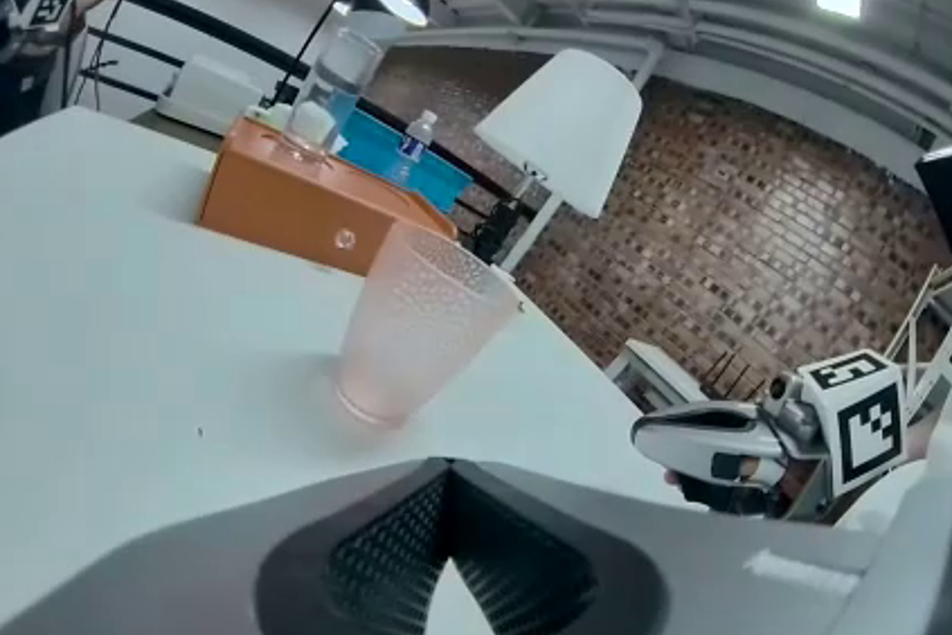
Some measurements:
the pale pink plastic cup longest visible dimension: 114 millimeters
required jaw opening for the pale pink plastic cup: 62 millimeters
the pale pink plastic cup vs the white lamp nearer: the pale pink plastic cup
real distance the pale pink plastic cup at (415, 325) to the orange box at (298, 206): 185 millimeters
